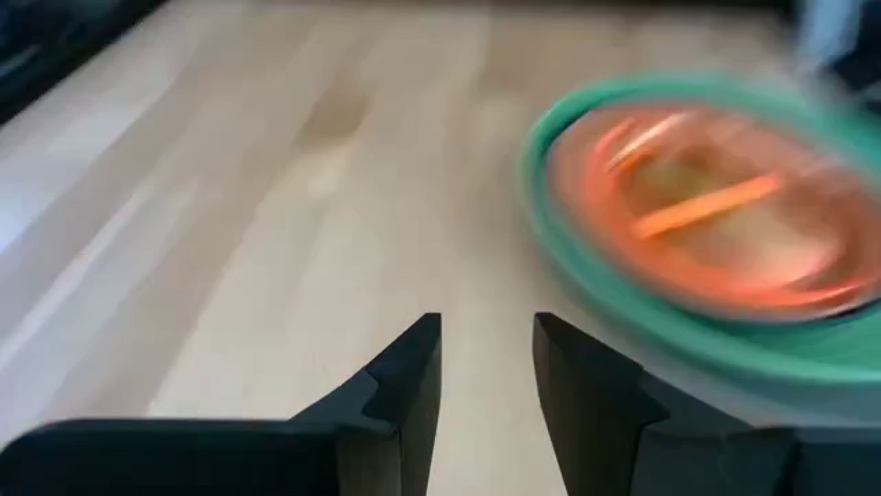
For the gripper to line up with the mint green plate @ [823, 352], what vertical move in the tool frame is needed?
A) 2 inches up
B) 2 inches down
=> B)
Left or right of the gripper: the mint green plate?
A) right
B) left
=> A)
